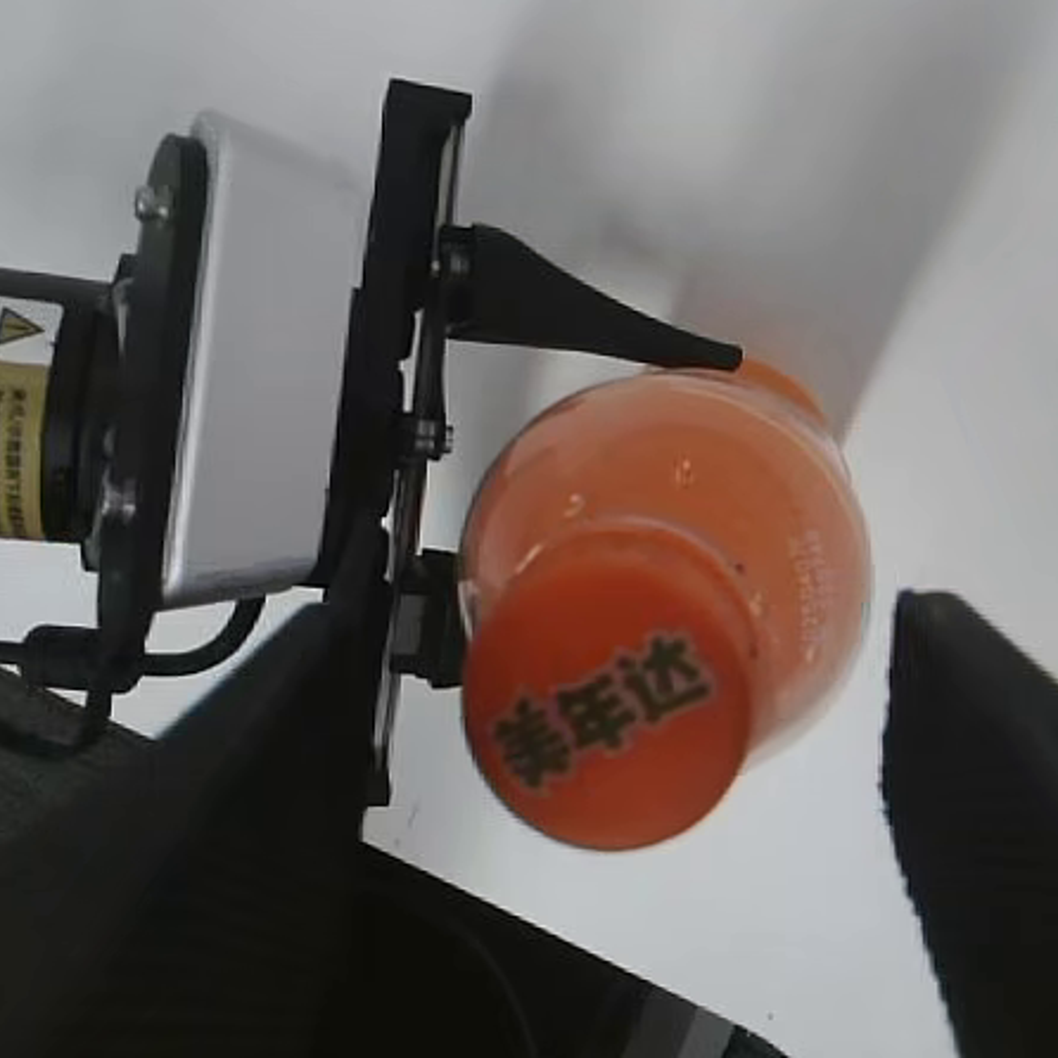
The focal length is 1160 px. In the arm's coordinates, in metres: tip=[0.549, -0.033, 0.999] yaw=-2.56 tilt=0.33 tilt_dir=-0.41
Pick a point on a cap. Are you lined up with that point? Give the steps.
Cap: pixel (608, 717)
Going straight down, the gripper lands at: (627, 689)
Offset right in the image ≈ -0.001 m
Offset up in the image ≈ 0.001 m
Image right, in the arm's axes = (cos(yaw), sin(yaw)) = (cos(-2.56), sin(-2.56)) = (-0.836, -0.549)
Image up, in the arm's axes = (-sin(yaw), cos(yaw)) = (0.549, -0.836)
Move = offset right × image right + offset up × image up = -0.001 × (-0.836, -0.549) + 0.001 × (0.549, -0.836) = (0.001, 0.000) m
Goal = tip + move = (0.549, -0.033) + (0.001, 0.000) = (0.550, -0.033) m
Length of the move = √(0.001² + 0.000²) = 0.001 m
Lined up (within 0.02 m)? 0.001 < 0.02, so yes
